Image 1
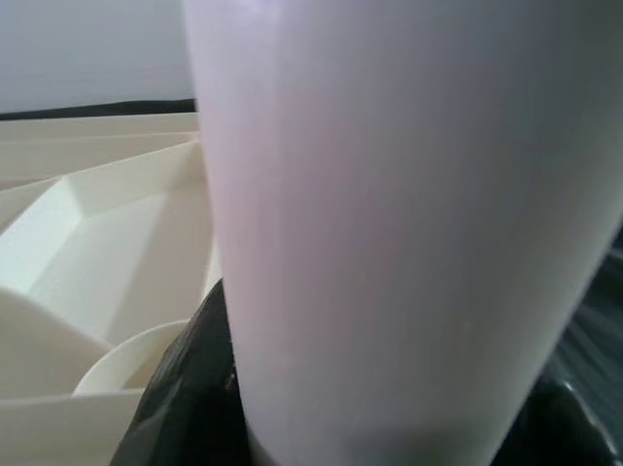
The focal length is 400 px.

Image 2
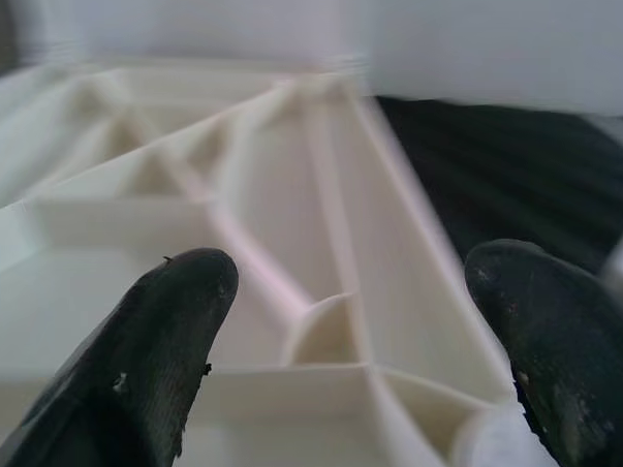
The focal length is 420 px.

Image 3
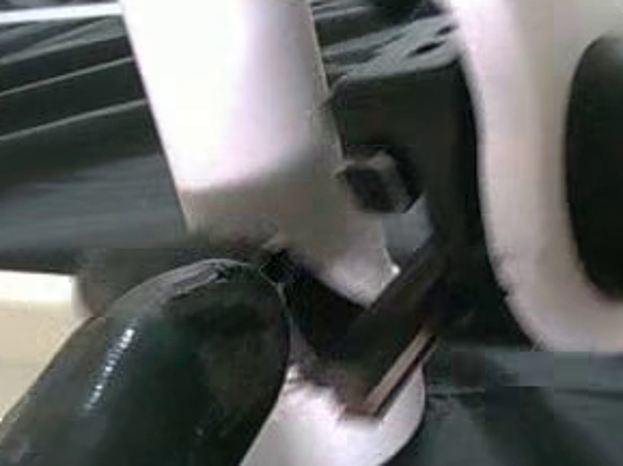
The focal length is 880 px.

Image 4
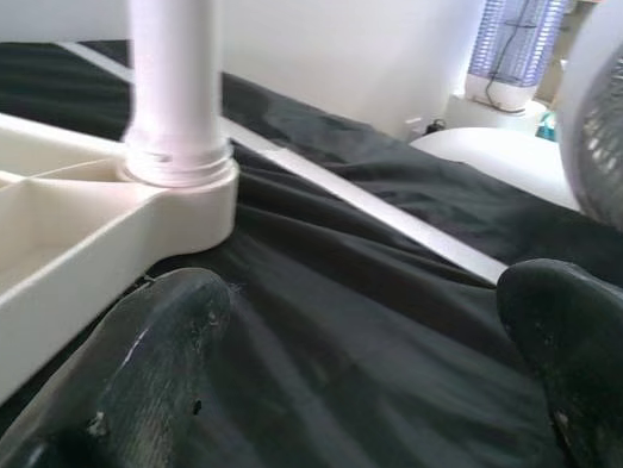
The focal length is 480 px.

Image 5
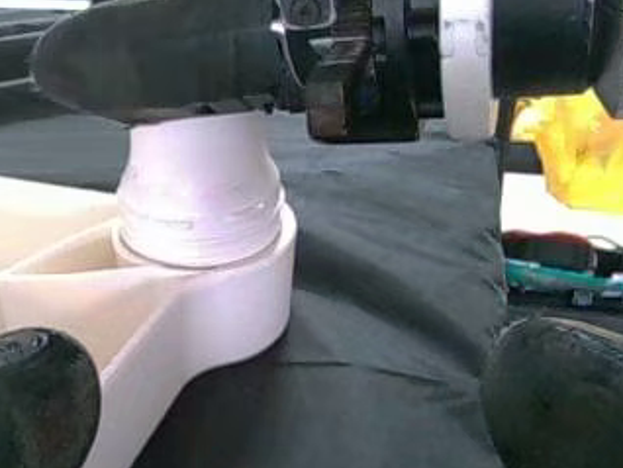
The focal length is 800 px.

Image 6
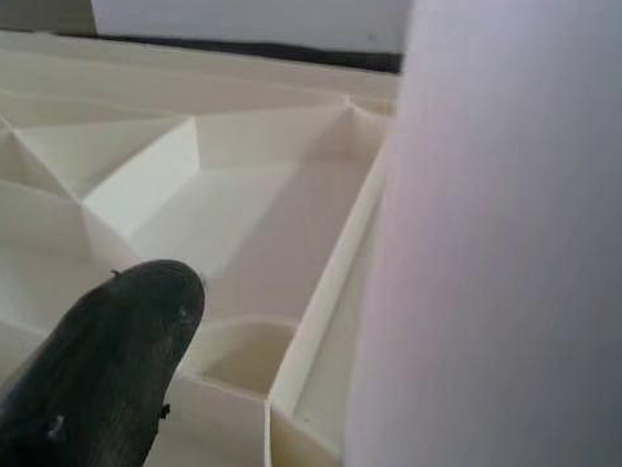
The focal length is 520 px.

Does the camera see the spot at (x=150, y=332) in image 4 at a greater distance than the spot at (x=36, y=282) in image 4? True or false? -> false
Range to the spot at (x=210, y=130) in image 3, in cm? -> 21.1
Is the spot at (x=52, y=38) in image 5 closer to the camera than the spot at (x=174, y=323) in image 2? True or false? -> false
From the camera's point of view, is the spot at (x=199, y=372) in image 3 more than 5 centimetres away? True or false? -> true
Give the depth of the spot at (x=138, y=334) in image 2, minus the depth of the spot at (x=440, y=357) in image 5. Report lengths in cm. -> -20.4
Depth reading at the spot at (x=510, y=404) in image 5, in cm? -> 9.7
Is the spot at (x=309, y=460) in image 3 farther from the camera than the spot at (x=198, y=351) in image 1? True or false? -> true
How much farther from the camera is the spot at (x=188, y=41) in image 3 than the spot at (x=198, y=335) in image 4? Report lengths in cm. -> 11.9
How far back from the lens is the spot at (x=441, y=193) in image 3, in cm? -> 13.8
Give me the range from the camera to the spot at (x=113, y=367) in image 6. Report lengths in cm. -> 6.9
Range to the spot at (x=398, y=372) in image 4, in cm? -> 29.4
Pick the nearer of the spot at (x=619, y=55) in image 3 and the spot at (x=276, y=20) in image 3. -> spot at (x=619, y=55) in image 3
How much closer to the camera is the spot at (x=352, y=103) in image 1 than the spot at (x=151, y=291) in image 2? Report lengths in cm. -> 3.1
